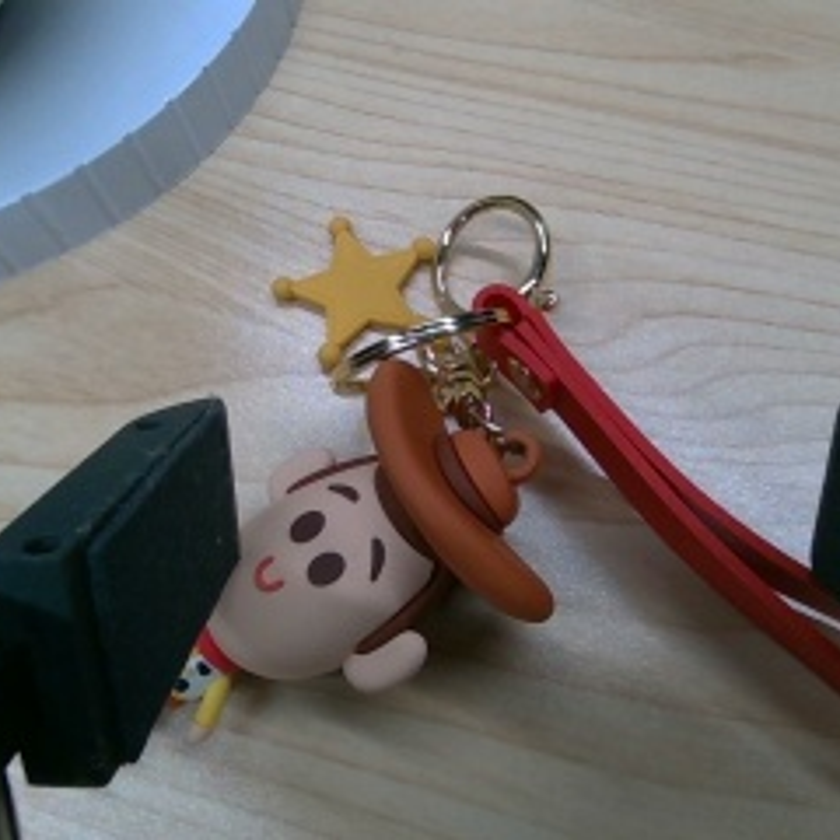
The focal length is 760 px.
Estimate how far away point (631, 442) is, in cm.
10.5
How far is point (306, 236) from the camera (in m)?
0.144
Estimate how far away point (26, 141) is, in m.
0.135
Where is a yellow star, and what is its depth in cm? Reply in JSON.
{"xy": [355, 288], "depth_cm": 13.8}
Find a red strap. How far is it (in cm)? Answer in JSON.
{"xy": [729, 554], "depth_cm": 10.2}
